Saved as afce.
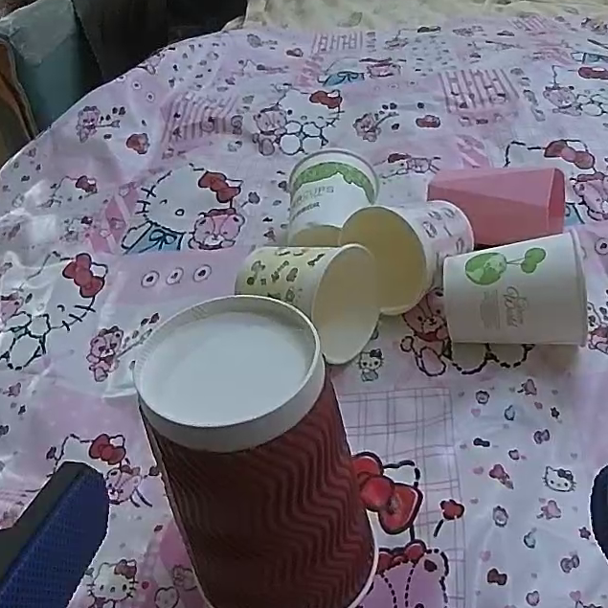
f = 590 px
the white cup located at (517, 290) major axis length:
3.2in
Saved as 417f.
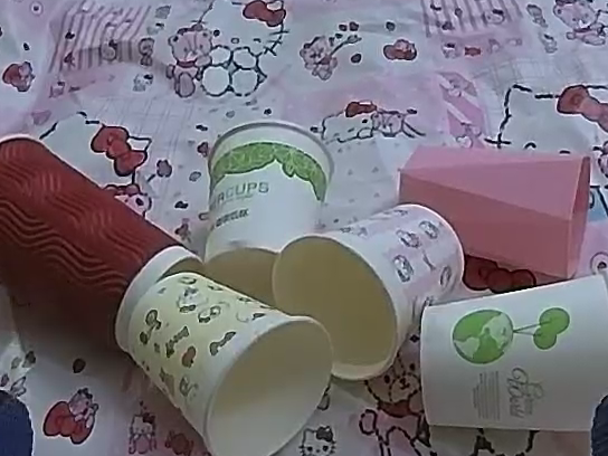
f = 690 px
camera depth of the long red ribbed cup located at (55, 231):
12.6in
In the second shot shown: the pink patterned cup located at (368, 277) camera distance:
11.0in
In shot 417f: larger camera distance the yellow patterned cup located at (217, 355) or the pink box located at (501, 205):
the pink box
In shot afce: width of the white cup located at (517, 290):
2.3in
